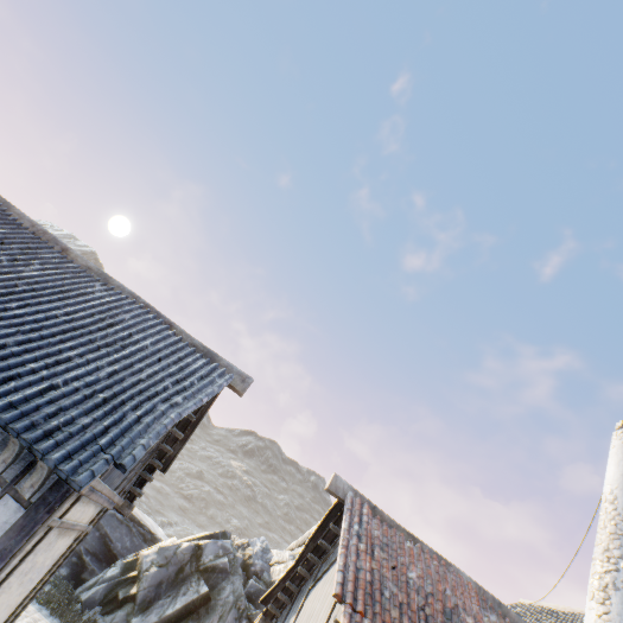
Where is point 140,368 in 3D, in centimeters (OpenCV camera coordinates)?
(-288, 96, 618)

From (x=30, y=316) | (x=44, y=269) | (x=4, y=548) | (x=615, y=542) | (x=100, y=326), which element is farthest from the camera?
(x=615, y=542)

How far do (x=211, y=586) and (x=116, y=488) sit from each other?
8.21 metres

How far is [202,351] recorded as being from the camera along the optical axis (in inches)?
304

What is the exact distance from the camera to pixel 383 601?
6137mm

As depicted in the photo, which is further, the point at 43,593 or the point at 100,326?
the point at 43,593

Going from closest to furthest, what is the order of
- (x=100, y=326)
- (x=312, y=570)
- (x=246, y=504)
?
(x=100, y=326) < (x=312, y=570) < (x=246, y=504)

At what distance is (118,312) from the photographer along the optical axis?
709 centimetres

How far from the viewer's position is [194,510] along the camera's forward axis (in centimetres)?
5661

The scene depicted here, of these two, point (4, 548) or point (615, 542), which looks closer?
point (4, 548)

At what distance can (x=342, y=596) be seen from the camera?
561 centimetres

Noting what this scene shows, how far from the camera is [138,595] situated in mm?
11637

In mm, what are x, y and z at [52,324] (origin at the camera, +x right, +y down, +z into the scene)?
(-4194, 217, 5845)

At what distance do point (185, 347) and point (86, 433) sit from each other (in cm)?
313

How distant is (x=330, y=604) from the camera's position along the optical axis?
21.4ft

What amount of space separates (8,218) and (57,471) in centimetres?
654

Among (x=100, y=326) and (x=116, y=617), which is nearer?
(x=100, y=326)

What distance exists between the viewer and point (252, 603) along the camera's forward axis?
40.9ft

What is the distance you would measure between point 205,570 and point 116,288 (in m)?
10.6

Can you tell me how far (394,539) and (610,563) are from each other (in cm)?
531

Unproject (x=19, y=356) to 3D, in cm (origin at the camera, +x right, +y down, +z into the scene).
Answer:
(-404, 63, 496)

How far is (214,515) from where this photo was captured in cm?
5963

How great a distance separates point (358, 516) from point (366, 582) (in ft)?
4.16
